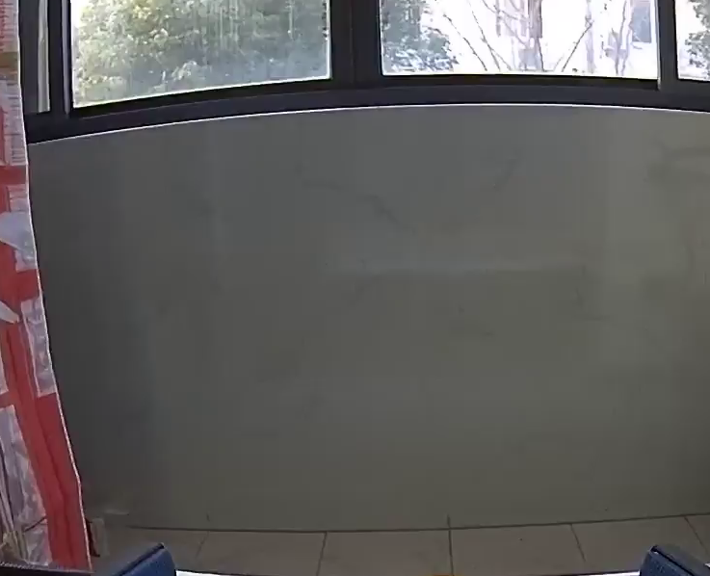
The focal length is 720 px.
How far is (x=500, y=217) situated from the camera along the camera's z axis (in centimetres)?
151.7

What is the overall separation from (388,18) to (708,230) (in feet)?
2.872

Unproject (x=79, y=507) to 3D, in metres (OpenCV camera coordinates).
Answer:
(-0.450, 0.340, 1.067)

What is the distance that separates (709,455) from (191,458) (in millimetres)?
1260

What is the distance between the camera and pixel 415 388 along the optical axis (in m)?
1.602

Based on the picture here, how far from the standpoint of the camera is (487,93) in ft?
5.152

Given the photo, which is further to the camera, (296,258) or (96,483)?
(96,483)

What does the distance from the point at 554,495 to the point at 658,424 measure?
0.302 metres

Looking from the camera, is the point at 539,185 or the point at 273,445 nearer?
the point at 539,185

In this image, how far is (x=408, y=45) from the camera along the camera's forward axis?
1624 millimetres

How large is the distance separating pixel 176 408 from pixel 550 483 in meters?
0.903

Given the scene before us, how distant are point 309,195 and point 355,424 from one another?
527 mm

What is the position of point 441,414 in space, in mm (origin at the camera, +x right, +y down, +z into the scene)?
(195, 285, 1609)

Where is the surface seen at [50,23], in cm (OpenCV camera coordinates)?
(-78.4, -69.7, 166.0)

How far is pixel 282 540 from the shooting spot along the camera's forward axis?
165.3 centimetres

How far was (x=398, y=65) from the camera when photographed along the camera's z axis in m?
1.636

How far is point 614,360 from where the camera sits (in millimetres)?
1548

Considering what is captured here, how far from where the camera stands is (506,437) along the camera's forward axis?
160.4 centimetres

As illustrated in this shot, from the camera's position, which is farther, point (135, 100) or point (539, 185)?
point (135, 100)

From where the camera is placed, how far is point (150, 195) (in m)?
1.577

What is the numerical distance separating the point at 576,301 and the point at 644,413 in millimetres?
322
